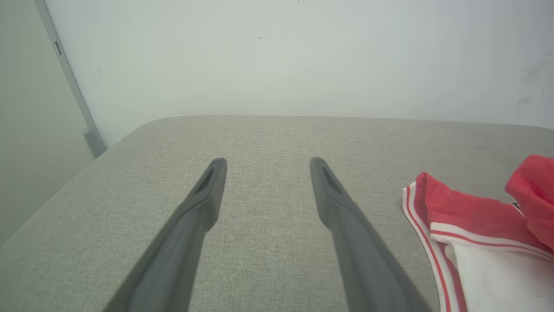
Q1. the depth at pixel (372, 51)? In meters, please. A rough figure will do.
A1. 0.60 m

Q2. What's the camera depth reading for pixel (329, 43)? In meters, please. A rough figure will do.
A2. 0.59 m

Q3. how far away is pixel (202, 269) from the camera in this shot
In meters, please. A rough figure will do.
A3. 0.20 m

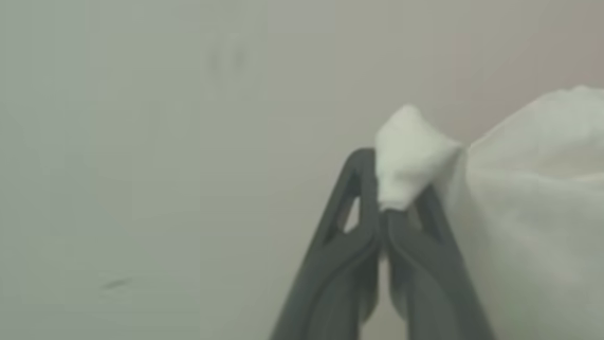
Q4. the depth at pixel (517, 68)? In meters, please. A rough figure will do.
A4. 0.30 m

Q5. What's the camera depth reading for pixel (21, 290)? In meters, please. A rough figure will do.
A5. 0.33 m

Q6. how far away is pixel (198, 160) from the camera in this shot
In meters, please. A rough figure will do.
A6. 0.31 m

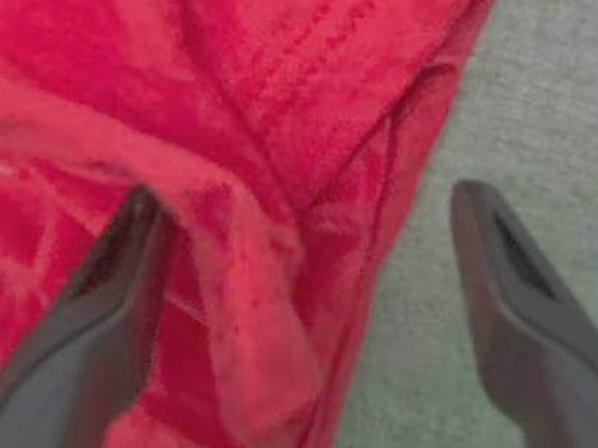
Q7. the depth at pixel (351, 98)? In meters, please. A rough figure will do.
A7. 0.12 m

Q8. What's the camera depth reading for pixel (371, 227)? In meters, please. A rough figure will do.
A8. 0.12 m

Q9. how far away is pixel (527, 6) from the camera in this shot
In meters, please. A rough figure will do.
A9. 0.12 m

